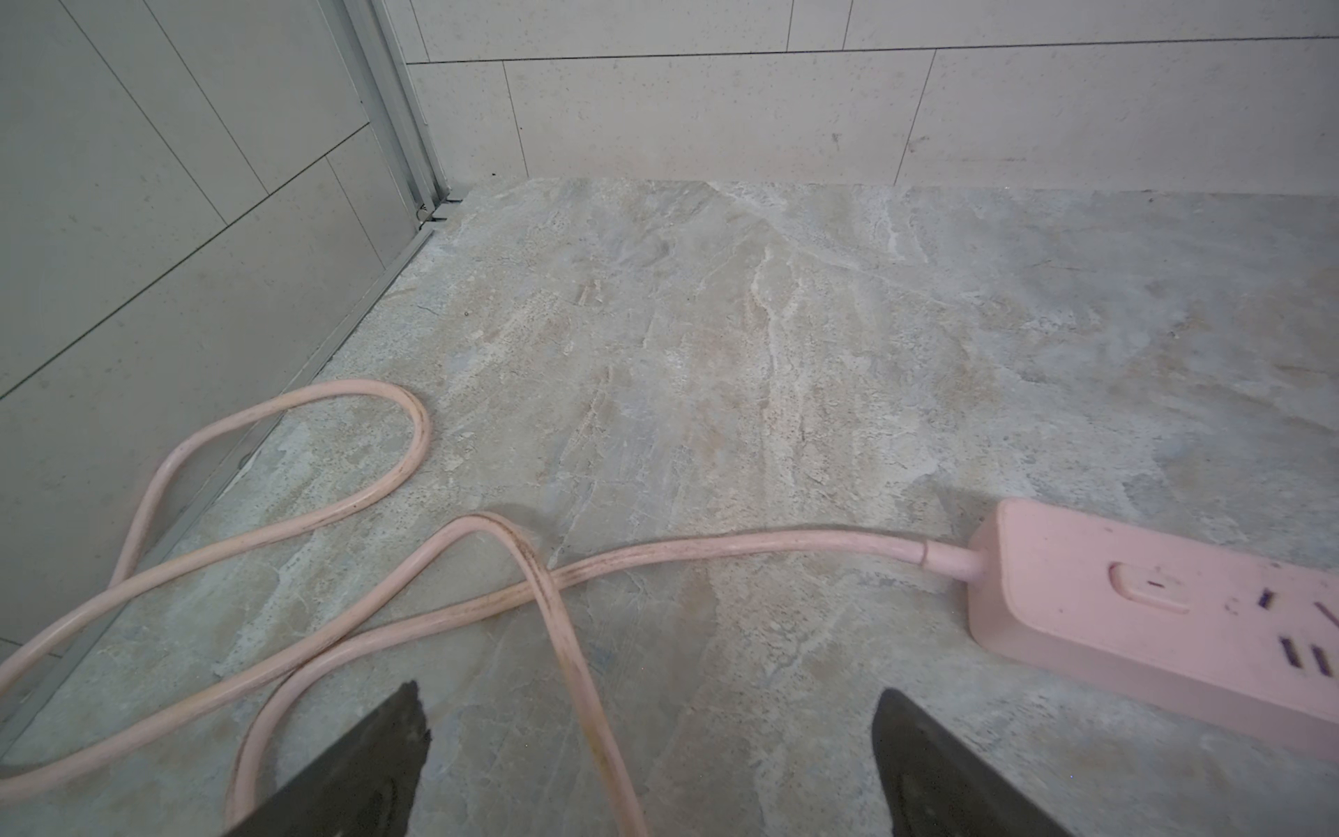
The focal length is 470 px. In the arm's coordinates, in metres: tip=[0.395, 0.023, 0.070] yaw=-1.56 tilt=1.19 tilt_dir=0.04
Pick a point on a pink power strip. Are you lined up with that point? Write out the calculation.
Pink power strip: pixel (1159, 616)
Spot straight below the gripper: (661, 755)
Error right in the picture ≈ 0.146 m
Error up in the picture ≈ 0.028 m
Picture right, in the arm's axes = (cos(yaw), sin(yaw)) = (cos(-1.56), sin(-1.56)) = (0.011, -1.000)
Picture up, in the arm's axes = (-sin(yaw), cos(yaw)) = (1.000, 0.011)
Move = error right × picture right + error up × picture up = 0.146 × (0.011, -1.000) + 0.028 × (1.000, 0.011) = (0.030, -0.146) m
Goal = tip + move = (0.395, 0.023) + (0.030, -0.146) = (0.425, -0.123) m
Length of the move = √(0.030² + (-0.146)²) = 0.149 m
Lined up (within 0.02 m)? 0.149 ≥ 0.02, so no
